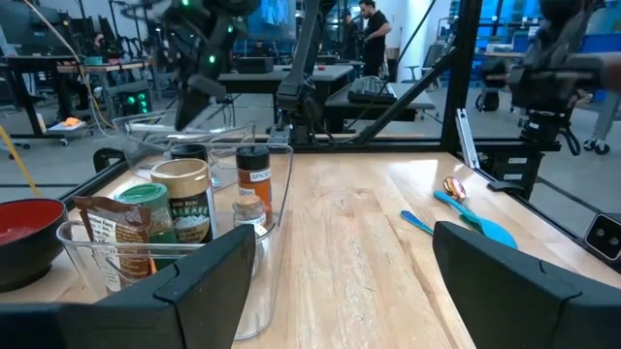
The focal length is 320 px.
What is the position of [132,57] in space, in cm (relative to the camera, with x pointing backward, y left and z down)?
(-449.8, 261.0, -173.1)

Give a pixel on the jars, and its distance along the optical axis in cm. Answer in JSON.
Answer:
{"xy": [184, 198], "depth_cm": 32.5}

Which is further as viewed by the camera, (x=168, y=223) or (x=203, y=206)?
(x=203, y=206)

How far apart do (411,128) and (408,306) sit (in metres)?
0.712

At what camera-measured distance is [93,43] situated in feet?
13.305

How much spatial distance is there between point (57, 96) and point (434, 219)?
4.580 m

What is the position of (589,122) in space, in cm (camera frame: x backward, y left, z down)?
(-372.3, -331.4, -65.7)

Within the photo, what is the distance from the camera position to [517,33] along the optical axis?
4.445m

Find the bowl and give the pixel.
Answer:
(23, 228)

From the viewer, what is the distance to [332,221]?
0.461 metres

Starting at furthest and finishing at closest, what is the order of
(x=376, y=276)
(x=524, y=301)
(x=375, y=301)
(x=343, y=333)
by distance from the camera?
(x=376, y=276)
(x=375, y=301)
(x=343, y=333)
(x=524, y=301)

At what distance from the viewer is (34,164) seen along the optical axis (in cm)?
297.7

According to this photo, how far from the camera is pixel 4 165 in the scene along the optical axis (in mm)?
3009

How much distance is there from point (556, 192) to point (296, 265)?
2.780 meters

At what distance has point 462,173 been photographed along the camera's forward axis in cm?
62.9

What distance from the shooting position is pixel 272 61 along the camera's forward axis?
3.876 feet

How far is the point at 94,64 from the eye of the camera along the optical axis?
3813mm

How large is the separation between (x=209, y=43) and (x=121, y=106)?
4.522 meters

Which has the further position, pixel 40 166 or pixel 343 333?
pixel 40 166
